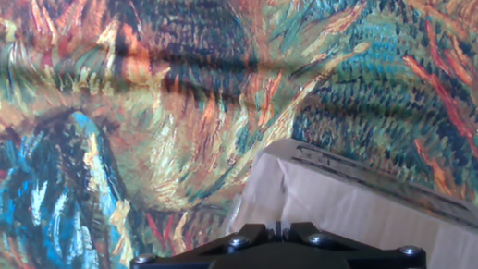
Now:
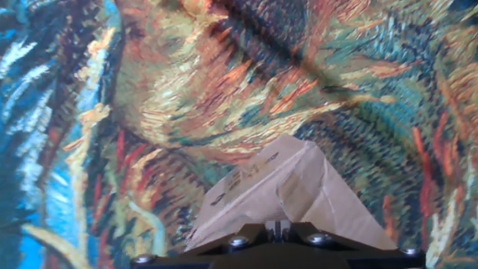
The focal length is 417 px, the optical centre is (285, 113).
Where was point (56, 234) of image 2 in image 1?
out of view
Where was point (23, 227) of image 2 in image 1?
out of view
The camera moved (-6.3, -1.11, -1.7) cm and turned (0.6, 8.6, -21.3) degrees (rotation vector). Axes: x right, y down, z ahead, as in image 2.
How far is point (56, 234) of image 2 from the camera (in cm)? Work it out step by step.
Match in image 1: out of view, so can't triangulate
Depth: about 42.6 cm
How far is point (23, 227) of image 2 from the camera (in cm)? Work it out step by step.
Match in image 1: out of view, so can't triangulate
Depth: about 42.4 cm
